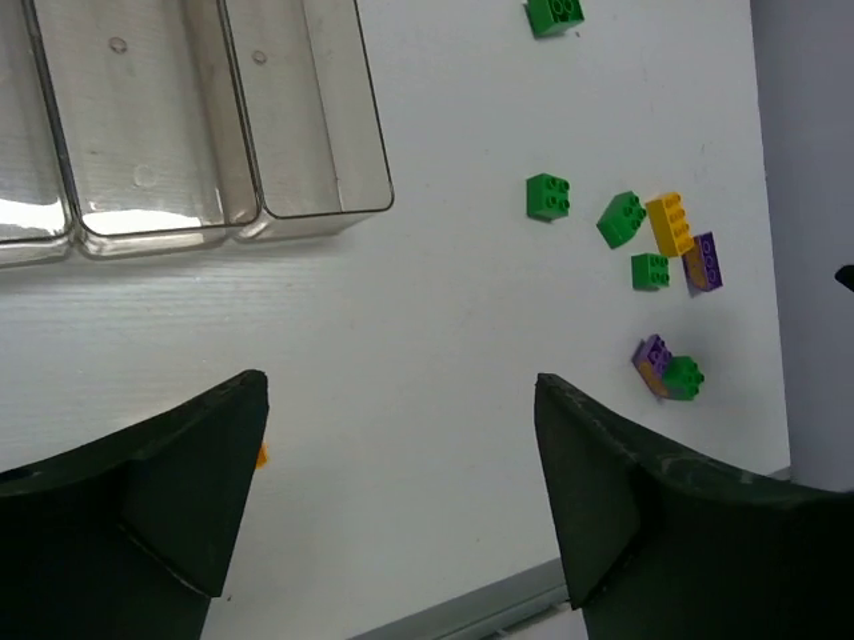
- If this photo were flipped left-to-right, on which side would the green square brick at 650,267 appear, left or right?
- Left
- If this photo were printed on thin paper, held up to a light and viewed from the back, on which side would the green square brick at 650,267 be: left or right?
- Left
